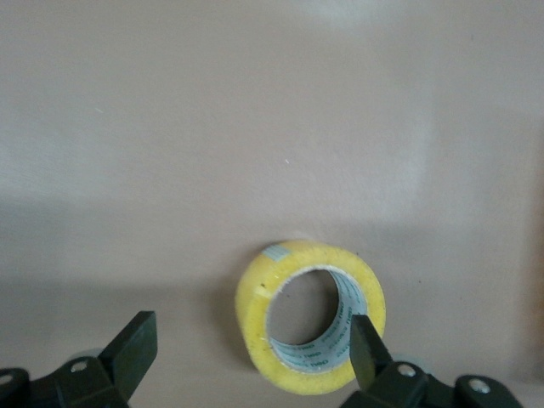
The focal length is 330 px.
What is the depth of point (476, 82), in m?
0.330
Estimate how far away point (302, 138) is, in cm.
28.6
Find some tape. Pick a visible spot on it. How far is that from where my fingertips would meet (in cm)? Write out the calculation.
Where the fingertips would meet: pixel (254, 332), depth ≈ 16.4 cm
Tape: pixel (316, 367), depth ≈ 24.4 cm
Forward = object depth − fingertip depth = 24.4 − 16.4 = 8.0 cm
Right of the fingertips ≈ 4.2 cm
Down from the fingertips ≈ 5.7 cm
Straight-line distance = √(forward² + right² + down²) = √(8.0² + 4.2² + 5.7²) = 10.7 cm
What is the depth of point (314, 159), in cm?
28.9
